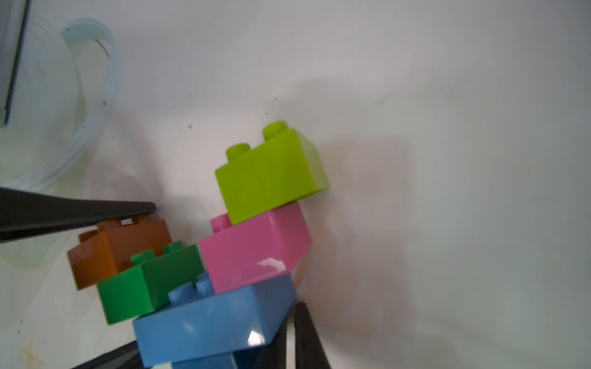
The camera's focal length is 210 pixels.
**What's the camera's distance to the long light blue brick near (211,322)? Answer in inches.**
3.0 inches

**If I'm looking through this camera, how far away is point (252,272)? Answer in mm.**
72 millimetres

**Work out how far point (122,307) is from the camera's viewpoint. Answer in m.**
0.094 metres

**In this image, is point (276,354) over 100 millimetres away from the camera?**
no

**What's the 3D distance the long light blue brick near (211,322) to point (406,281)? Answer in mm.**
80 millimetres

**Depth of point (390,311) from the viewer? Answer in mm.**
91 millimetres

